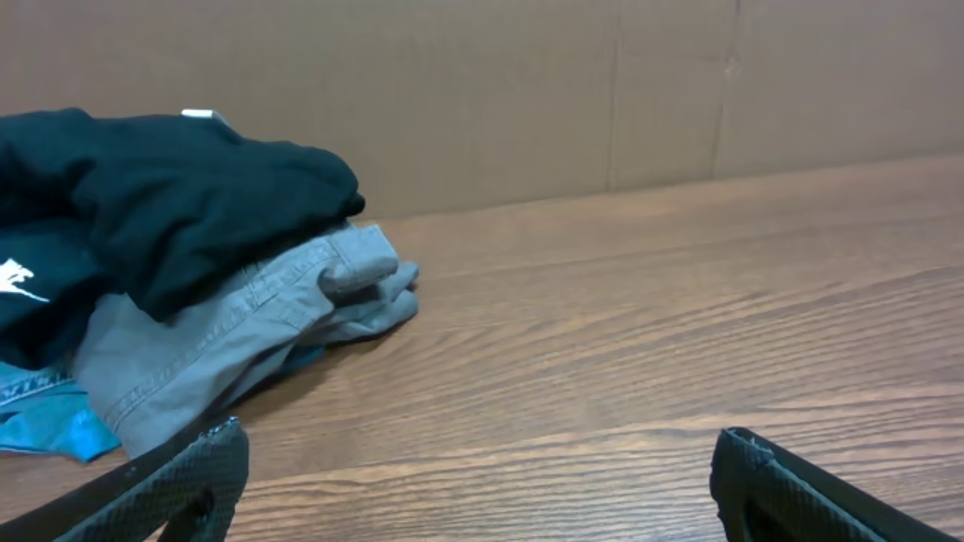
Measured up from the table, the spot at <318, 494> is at 0.0 cm.
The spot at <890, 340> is 0.0 cm above the table.
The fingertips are 16.9 cm off the table.
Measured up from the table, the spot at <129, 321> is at 8.2 cm.
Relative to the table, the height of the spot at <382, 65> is 17.8 cm.
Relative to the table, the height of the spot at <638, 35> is 18.3 cm.
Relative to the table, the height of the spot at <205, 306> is 8.2 cm.
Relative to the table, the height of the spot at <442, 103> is 13.1 cm.
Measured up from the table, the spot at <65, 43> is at 22.9 cm.
